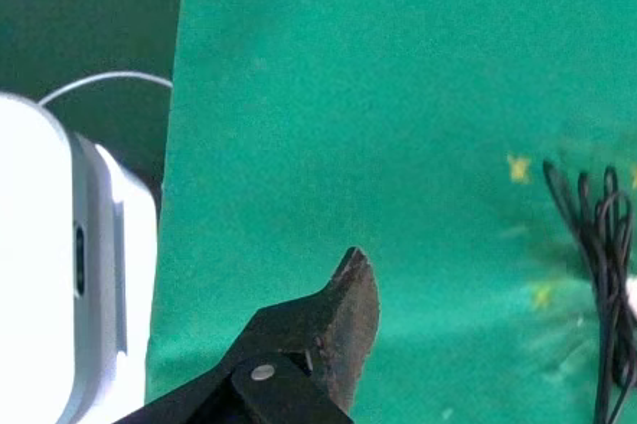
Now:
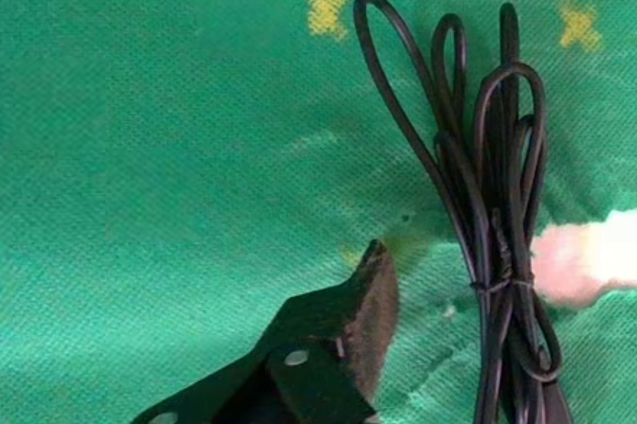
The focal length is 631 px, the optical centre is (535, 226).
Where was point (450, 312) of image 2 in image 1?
[581, 320]
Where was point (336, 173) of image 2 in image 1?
[524, 247]
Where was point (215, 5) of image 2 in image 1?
[468, 166]
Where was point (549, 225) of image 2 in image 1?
[631, 277]
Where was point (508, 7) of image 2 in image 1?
[609, 167]
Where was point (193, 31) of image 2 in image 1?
[458, 178]
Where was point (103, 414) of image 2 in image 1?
[404, 368]
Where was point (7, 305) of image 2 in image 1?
hidden
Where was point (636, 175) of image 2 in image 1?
out of view
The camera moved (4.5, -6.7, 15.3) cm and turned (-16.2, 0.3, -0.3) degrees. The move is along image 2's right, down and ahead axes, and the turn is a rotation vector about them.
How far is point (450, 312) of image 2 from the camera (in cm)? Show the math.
In image 1: (581, 320)
Lens distortion: small
Without the rotation = (581, 320) rotated by (16.2, -0.3, 0.3) degrees = (578, 141)
Disparity in y = 141 - 312 = -171 px
Pixels from centre = 141 - 226 = -85 px
Depth = (focal length * move down - pixels from centre * move ahead) / disparity = (631 * (-6.7) - (-85) * 15.3) / (-171) = (-4227.7 - (-1300.5)) / (-171) = -2927.2 / (-171) = 17.1 cm
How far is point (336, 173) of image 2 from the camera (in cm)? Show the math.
In image 1: (524, 247)
Lens distortion: small
Without the rotation = (524, 247) rotated by (16.2, -0.3, 0.3) degrees = (521, 65)
Disparity in x = 521 - 336 = 185 px
Pixels from centre = 521 - 535 = -14 px
Depth = (focal length * move right - pixels from centre * move ahead) / disparity = (631 * 4.5 - (-14) * 15.3) / 185 = (2839.5 - (-214.2)) / 185 = 3053.7 / 185 = 16.5 cm
